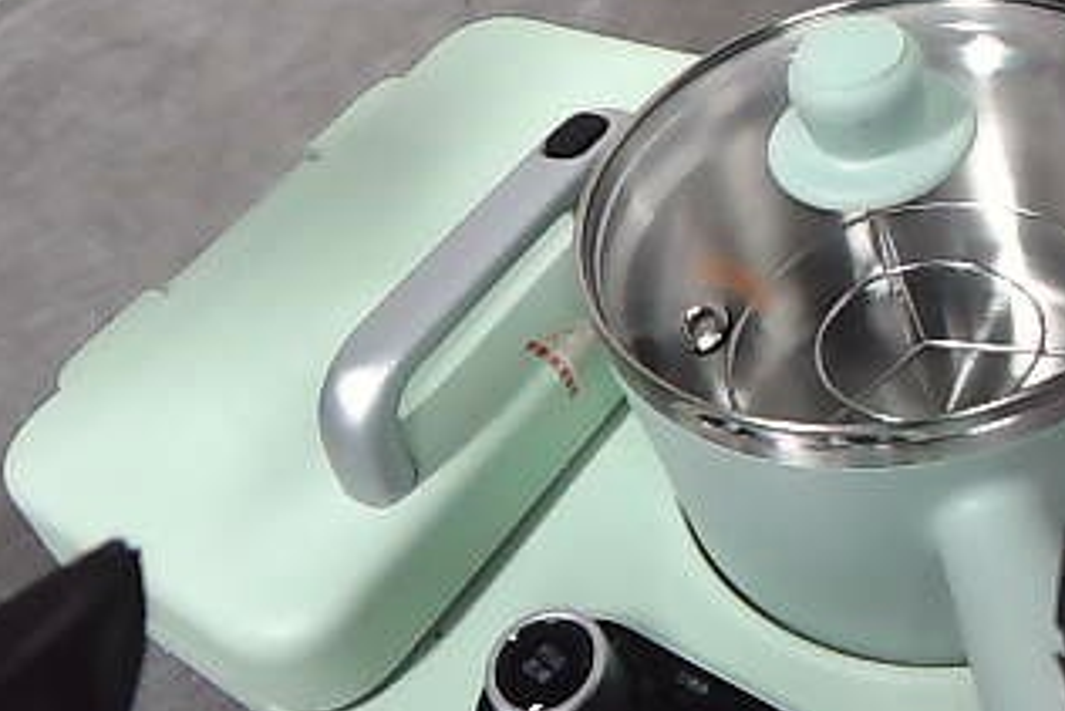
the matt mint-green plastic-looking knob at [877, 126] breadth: 41 millimeters
